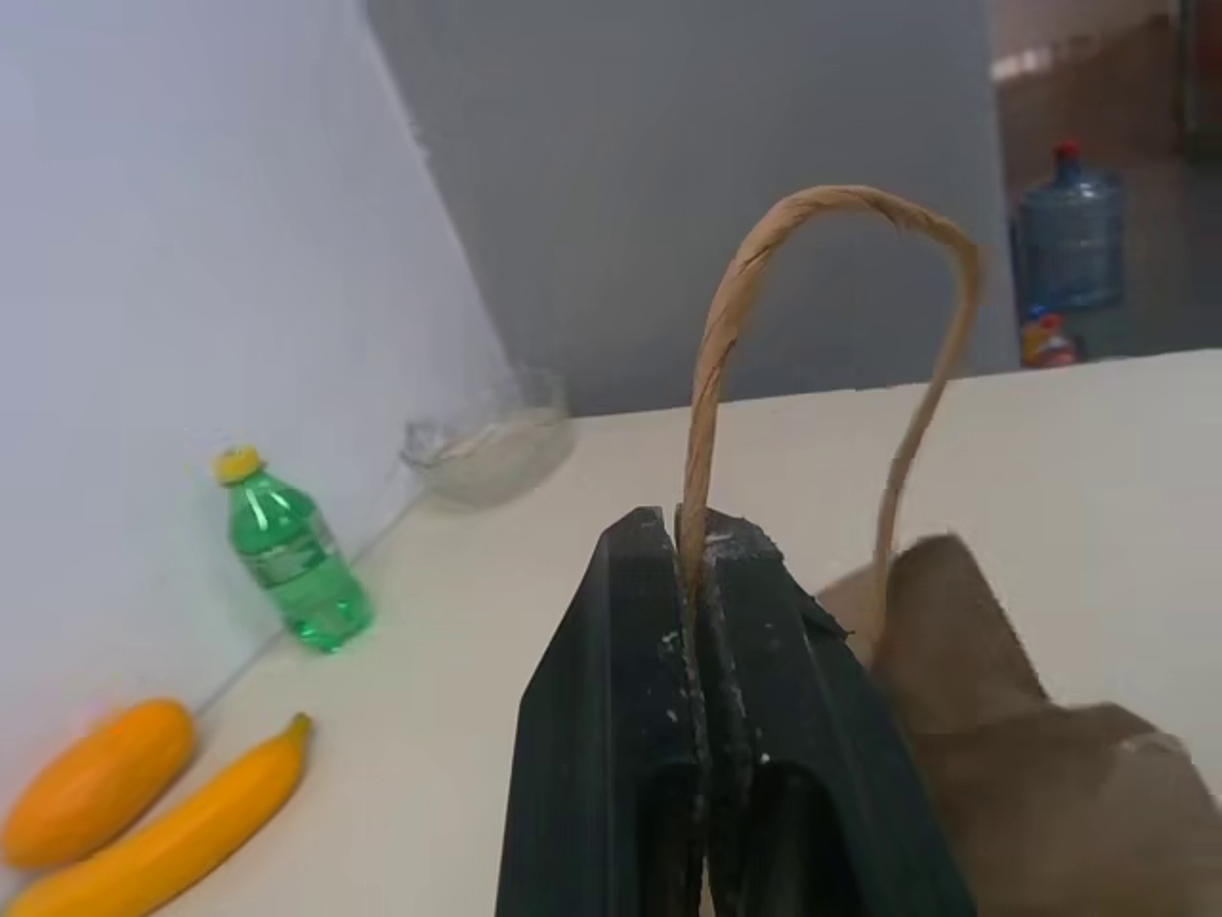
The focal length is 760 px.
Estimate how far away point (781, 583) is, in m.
0.073
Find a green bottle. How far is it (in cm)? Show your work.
Position in the image: (281, 539)
Edges: (227, 451), (345, 640)
Size in the image = √((345 - 227)² + (640 - 451)²) = 223 px
True size ≈ 16.4 cm
Depth = focal length · true size / size in the image = 760 · 16.4 / 223 = 55.9 cm
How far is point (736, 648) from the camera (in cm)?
6.5
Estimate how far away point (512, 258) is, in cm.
83.1
